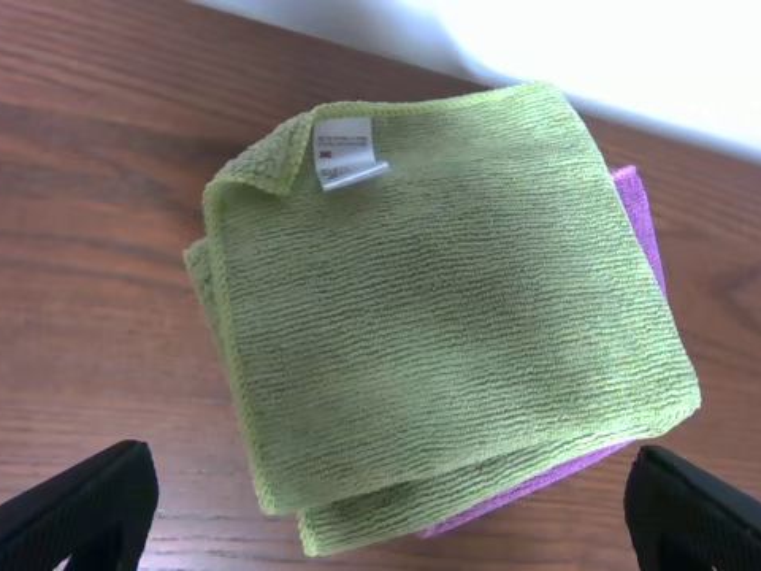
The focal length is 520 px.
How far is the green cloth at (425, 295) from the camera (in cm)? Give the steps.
Real span ≈ 14.2 cm
Edge pixels: (229, 373), (626, 216)
Apparent span = sqrt((626 - 229)^2 + (373 - 216)^2) = 427 px
Depth = focal length * real span / apparent span = 520 * 14.2 / 427 = 17.3 cm
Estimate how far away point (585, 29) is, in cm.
30.2
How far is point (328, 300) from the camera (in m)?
0.160
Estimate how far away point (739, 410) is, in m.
0.353
